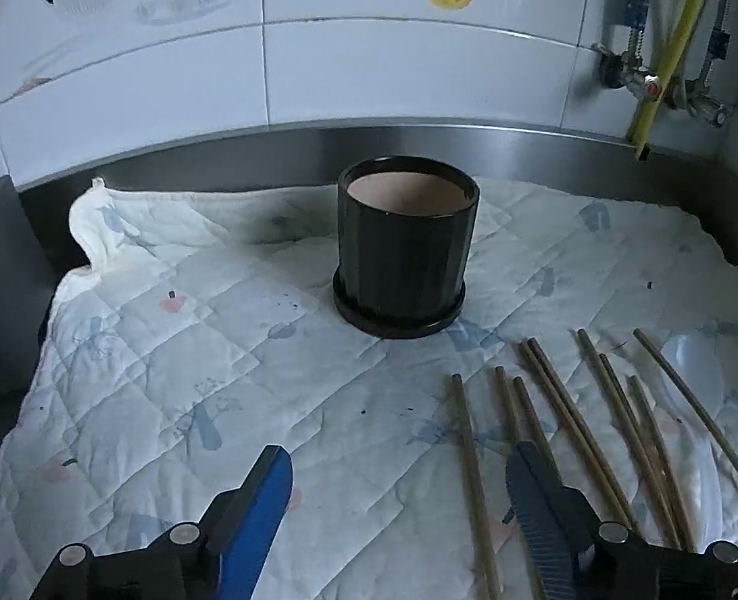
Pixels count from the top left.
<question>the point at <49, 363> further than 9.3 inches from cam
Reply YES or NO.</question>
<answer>YES</answer>
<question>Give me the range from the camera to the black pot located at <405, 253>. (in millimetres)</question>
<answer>The camera is 280 millimetres from the black pot located at <405, 253>.</answer>
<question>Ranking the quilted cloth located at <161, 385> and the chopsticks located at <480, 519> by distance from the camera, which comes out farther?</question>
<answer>It's the quilted cloth.</answer>
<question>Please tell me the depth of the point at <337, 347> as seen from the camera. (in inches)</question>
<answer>Its depth is about 13 inches.</answer>
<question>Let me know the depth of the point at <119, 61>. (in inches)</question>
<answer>Maybe 12 inches.</answer>
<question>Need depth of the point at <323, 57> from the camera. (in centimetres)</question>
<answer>36 centimetres or so.</answer>
